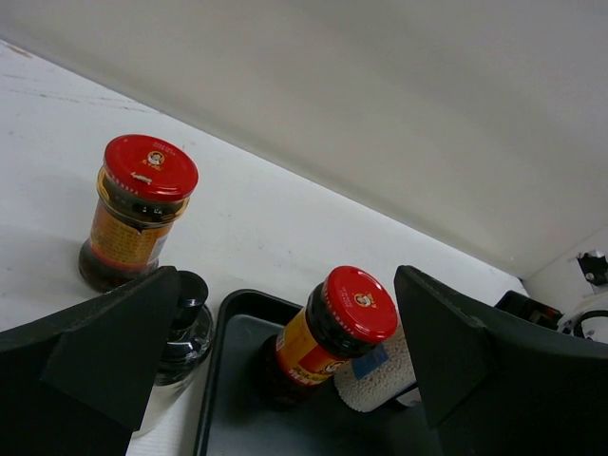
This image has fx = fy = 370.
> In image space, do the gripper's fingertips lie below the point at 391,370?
no
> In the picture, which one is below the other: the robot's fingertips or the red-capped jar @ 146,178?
the robot's fingertips
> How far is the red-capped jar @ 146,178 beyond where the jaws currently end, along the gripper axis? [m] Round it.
0.10 meters
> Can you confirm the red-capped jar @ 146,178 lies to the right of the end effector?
no
